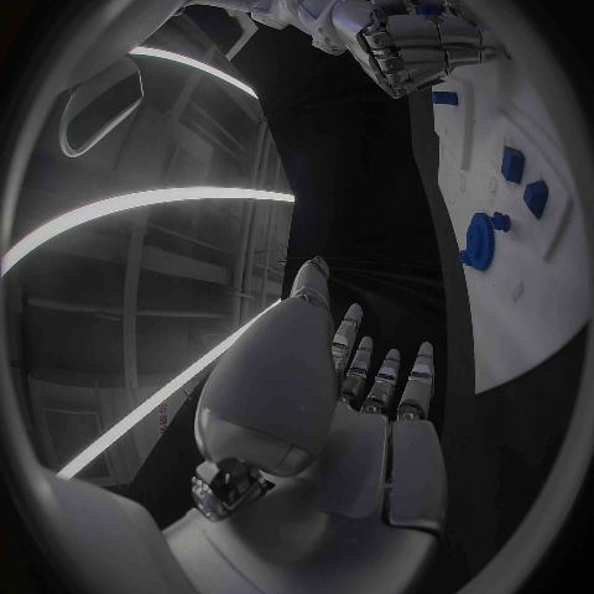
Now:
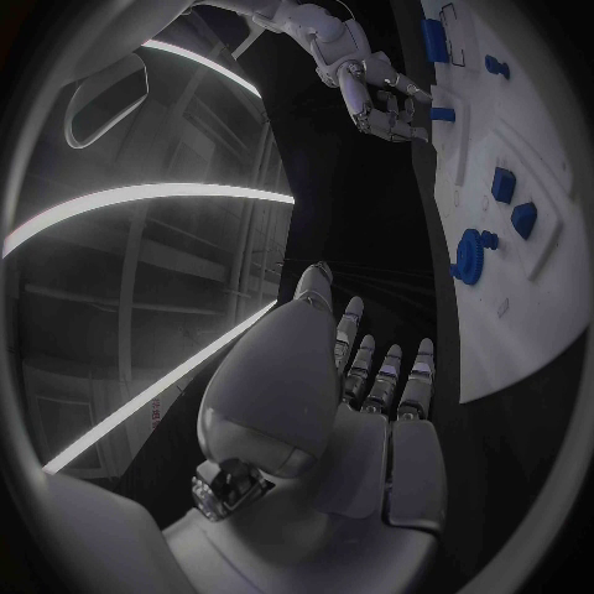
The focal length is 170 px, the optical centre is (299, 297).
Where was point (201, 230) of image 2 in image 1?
[202, 234]
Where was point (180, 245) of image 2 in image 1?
[181, 250]
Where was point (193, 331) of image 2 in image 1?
[198, 334]
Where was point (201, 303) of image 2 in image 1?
[204, 307]
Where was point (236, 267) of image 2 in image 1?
[239, 269]
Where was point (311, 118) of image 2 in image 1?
[308, 114]
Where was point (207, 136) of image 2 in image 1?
[204, 140]
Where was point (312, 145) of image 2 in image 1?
[310, 141]
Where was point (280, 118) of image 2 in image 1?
[277, 116]
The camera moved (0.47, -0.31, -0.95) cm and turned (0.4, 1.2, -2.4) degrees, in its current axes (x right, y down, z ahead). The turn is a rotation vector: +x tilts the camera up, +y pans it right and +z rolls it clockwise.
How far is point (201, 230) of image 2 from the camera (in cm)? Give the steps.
Same point in image 1: (202, 234)
Lens distortion: too large to triangulate
Depth by eye ≈ 199.9 cm
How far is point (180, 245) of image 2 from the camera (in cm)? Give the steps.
Same point in image 1: (181, 250)
Lens distortion: too large to triangulate
Depth by eye ≈ 182.6 cm
